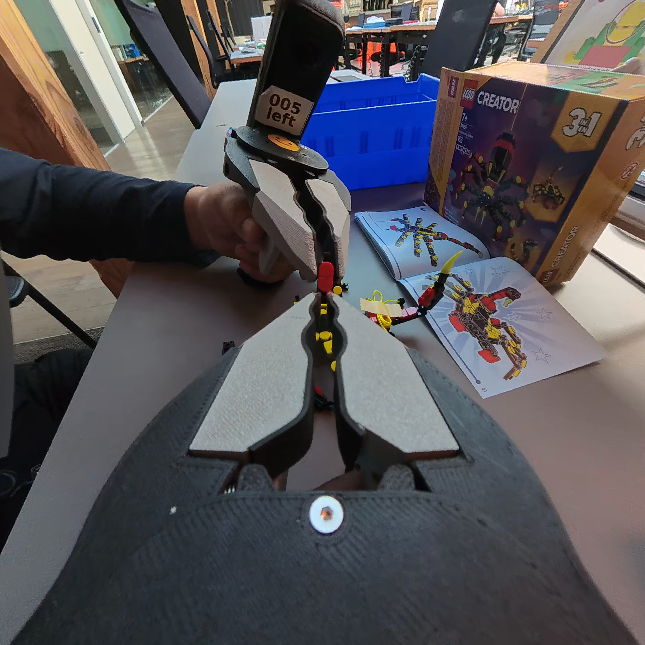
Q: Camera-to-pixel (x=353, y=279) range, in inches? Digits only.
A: 11.2
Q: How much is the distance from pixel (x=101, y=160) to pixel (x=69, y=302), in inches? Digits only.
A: 35.8
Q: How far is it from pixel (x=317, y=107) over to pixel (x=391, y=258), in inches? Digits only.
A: 15.7
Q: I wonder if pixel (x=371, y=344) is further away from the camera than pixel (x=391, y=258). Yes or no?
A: no
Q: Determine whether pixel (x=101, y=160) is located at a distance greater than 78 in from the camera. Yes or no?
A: no
